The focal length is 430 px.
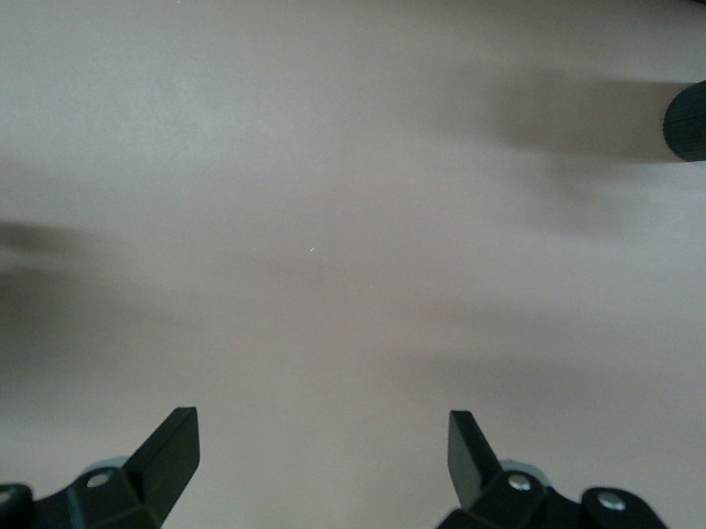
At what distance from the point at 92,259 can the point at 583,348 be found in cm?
67.8

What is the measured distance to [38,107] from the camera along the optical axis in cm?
53.5

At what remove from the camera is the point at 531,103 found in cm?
53.3

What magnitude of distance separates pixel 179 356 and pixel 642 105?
0.69m

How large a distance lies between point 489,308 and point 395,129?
26.6 centimetres

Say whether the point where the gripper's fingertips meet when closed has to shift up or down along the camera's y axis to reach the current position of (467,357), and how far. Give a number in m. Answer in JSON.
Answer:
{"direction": "down", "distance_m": 0.066}

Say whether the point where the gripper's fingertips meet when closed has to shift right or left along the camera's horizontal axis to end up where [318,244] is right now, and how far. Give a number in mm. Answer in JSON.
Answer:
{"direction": "left", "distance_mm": 39}

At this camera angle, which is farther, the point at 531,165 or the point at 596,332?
the point at 596,332

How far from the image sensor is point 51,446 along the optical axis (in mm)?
612

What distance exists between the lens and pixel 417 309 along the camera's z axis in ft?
1.89

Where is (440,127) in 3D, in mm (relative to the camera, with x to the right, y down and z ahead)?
(107, -176, 538)

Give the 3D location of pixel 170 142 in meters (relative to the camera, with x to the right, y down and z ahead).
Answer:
(-0.236, -0.158, 0.541)

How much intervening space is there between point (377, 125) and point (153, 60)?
0.29 meters

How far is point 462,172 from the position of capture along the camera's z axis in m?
0.55

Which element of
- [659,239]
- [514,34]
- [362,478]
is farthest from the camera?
[362,478]

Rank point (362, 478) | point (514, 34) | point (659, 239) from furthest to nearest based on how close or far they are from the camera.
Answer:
point (362, 478), point (659, 239), point (514, 34)

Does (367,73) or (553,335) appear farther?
(553,335)

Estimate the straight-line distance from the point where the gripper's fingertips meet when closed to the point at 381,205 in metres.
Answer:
0.42

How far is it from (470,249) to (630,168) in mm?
229

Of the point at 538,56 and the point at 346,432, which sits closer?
the point at 538,56

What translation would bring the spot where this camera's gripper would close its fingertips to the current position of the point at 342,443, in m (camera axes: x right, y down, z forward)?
(-0.008, 0.195, 0.446)

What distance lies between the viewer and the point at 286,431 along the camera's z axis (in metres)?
0.61

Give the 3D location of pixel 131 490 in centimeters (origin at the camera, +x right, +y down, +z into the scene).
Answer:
(-5.7, 5.8, 10.8)

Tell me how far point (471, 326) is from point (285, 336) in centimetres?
25.4

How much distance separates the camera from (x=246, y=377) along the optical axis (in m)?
0.59

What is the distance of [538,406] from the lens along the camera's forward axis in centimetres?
59.9

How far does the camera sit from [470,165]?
1.790ft
